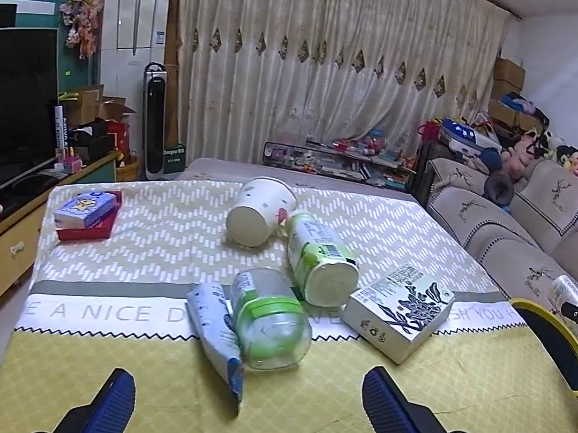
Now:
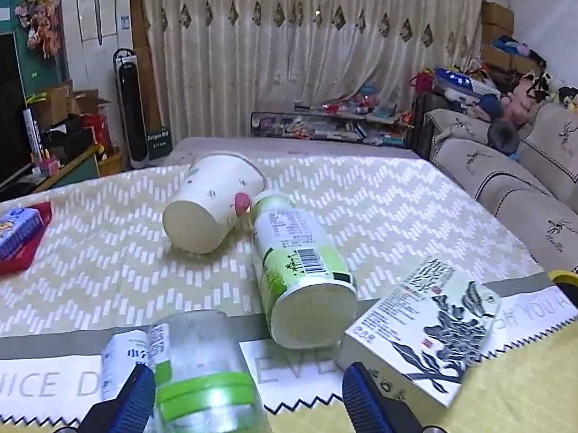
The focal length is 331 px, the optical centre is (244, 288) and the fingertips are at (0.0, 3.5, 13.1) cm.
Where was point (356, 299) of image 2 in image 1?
[358, 276]
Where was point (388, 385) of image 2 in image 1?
[375, 330]
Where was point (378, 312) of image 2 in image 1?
[370, 288]
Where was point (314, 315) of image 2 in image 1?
[332, 284]
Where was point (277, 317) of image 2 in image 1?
[310, 283]
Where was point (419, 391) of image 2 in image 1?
[393, 331]
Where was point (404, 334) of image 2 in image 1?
[386, 301]
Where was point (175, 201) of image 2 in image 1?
[239, 206]
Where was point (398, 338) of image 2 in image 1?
[382, 303]
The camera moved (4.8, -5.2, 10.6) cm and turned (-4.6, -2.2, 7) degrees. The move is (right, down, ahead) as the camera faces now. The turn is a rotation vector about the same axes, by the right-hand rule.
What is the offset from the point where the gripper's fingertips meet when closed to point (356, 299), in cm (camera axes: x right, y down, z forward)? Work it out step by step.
In image 1: (358, 276)
Lens distortion: small
Without the rotation = (358, 276) rotated by (4.6, 2.2, -7) degrees = (369, 234)
Parallax in y = 234 − 299 = -65 px
Pixels from centre = 234 − 288 = -54 px
Depth = (focal length × move down − pixels from centre × move ahead) / parallax = (331 × (-5.2) − (-54) × 10.6) / (-65) = (-1721.2 − (-572.4)) / (-65) = -1148.8 / (-65) = 17.7 cm
Right of the camera ≈ 6.2 cm
Down from the camera ≈ 0.6 cm
From the fingertips = (right, down, depth) − fingertips = (6.2, 0.6, 17.7) − (0.0, 3.5, 13.1) = (6.2, -2.9, 4.6) cm
Is that point where the fingertips would close? no
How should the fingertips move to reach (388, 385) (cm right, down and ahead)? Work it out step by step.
In image 1: (375, 330)
Lens distortion: too large to triangulate
Depth by eye ≈ 16.0 cm
Right of the camera ≈ 7.7 cm
Down from the camera ≈ 5.2 cm
From the fingertips = (right, down, depth) − fingertips = (7.7, 5.2, 16.0) − (0.0, 3.5, 13.1) = (7.7, 1.7, 2.9) cm
Is that point where the fingertips would close? no
